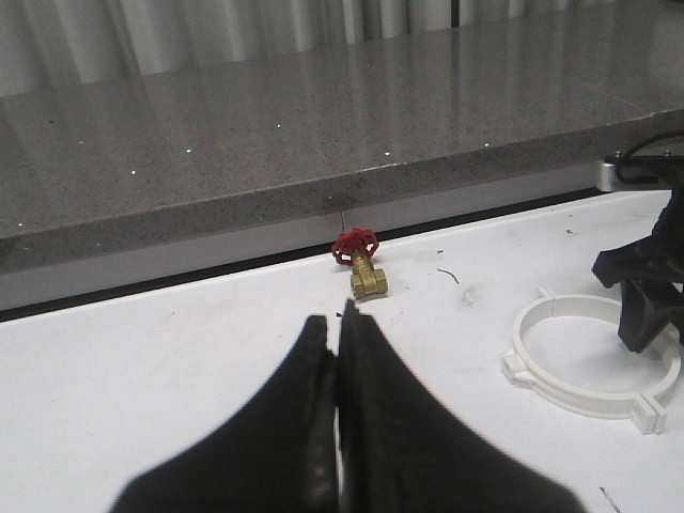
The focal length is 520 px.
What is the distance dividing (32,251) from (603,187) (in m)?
0.540

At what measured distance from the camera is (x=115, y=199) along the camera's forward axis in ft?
1.883

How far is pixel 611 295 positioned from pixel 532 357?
116mm

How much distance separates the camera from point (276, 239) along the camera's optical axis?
595 millimetres

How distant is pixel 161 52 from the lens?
1055 millimetres

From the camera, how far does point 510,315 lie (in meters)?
0.484

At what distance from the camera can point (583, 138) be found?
59.9 cm

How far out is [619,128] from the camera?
1.977 ft

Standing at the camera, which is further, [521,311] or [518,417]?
[521,311]

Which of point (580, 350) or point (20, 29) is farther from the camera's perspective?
point (20, 29)

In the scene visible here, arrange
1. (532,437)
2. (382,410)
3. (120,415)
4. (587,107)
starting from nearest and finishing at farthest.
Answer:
(382,410)
(532,437)
(120,415)
(587,107)

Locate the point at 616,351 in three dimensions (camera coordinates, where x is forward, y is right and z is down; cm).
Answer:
(43.4, 22.4, 9.7)

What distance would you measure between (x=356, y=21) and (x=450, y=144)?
24.39 inches

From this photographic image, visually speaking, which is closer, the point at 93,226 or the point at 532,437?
the point at 532,437

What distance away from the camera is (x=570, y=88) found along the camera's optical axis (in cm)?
71.3

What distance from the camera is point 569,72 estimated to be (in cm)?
77.3

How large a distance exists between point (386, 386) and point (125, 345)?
1.579 ft

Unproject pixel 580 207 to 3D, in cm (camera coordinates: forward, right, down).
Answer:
(63.0, 28.4, -3.0)

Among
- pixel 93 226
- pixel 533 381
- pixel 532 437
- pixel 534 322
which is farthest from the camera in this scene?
pixel 93 226

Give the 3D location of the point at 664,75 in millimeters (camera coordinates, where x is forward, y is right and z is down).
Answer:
(712, 433, -212)

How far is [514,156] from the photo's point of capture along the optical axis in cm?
59.4

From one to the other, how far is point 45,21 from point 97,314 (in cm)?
74.0
